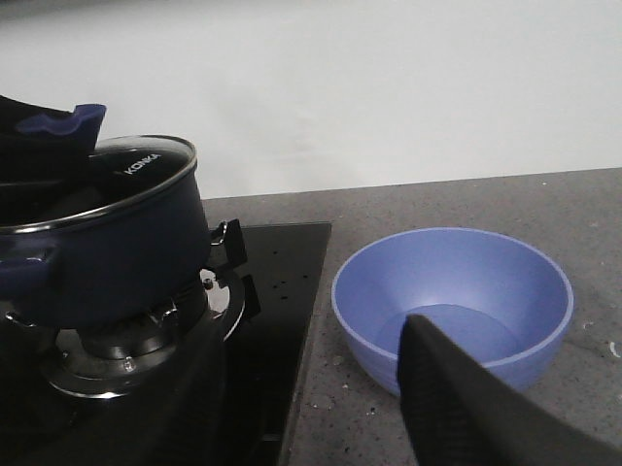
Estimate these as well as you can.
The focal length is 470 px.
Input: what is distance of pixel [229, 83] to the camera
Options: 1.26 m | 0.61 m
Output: 0.61 m
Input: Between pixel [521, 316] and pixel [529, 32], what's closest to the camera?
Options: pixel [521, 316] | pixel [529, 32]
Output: pixel [521, 316]
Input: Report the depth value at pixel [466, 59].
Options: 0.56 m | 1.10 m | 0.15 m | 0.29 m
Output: 0.56 m
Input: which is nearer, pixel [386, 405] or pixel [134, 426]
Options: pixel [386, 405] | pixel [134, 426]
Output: pixel [134, 426]
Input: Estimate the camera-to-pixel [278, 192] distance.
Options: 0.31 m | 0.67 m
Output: 0.67 m
